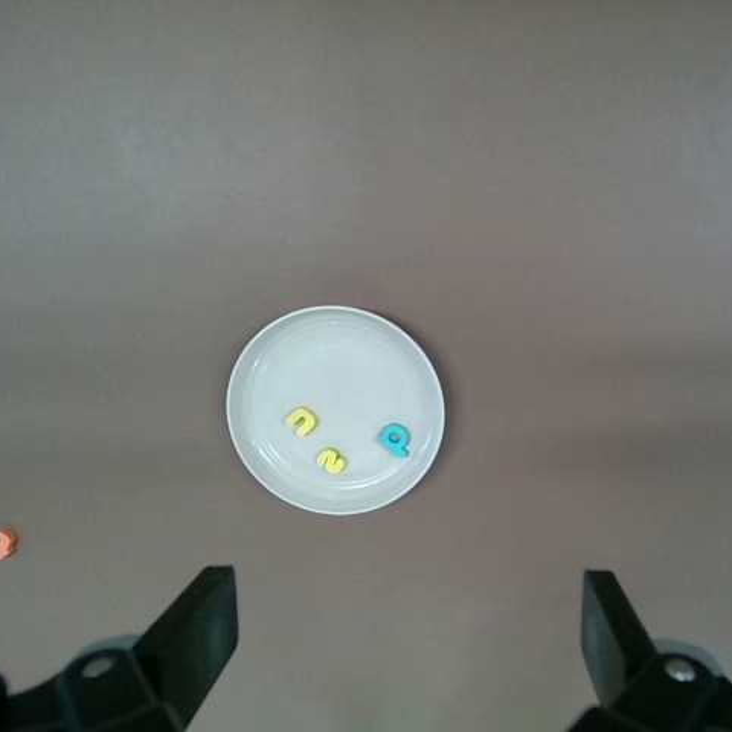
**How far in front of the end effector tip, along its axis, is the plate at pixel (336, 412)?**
39.4 centimeters.

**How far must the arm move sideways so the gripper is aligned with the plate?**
9.6 centimeters left.

